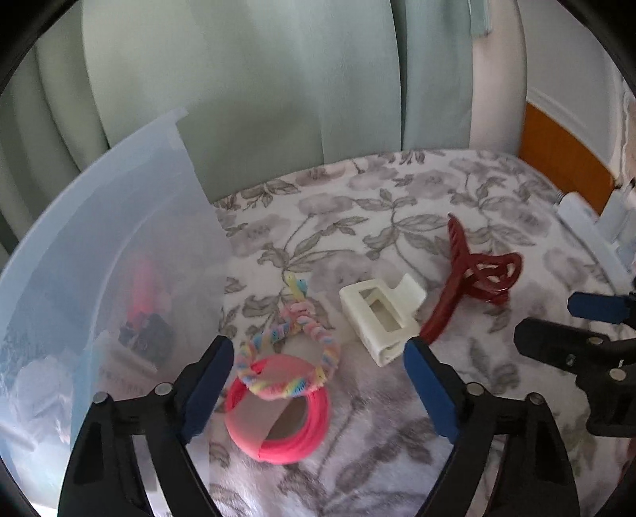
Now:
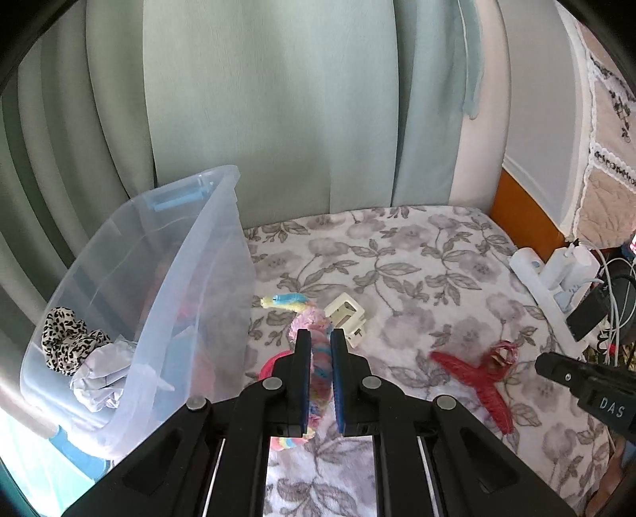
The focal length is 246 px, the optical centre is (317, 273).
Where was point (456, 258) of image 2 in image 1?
[494, 206]
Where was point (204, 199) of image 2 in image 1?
[156, 160]
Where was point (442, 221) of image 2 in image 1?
[467, 165]
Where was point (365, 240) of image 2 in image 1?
[373, 191]
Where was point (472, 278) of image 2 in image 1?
[520, 230]
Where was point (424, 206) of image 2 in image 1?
[441, 150]
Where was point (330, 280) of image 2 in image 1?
[331, 245]
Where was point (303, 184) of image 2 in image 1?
[286, 130]
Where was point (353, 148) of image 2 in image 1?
[343, 75]
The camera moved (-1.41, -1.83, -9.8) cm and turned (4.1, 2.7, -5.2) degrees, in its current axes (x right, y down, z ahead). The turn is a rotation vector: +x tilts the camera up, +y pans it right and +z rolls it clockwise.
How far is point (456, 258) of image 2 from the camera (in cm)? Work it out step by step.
Match in image 1: (494, 206)
Lens distortion: too large to triangulate
Depth by eye ≈ 32.4 cm
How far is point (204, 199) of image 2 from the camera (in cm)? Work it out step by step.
Match in image 1: (156, 160)
Lens distortion: too large to triangulate
Depth by eye ≈ 28.2 cm
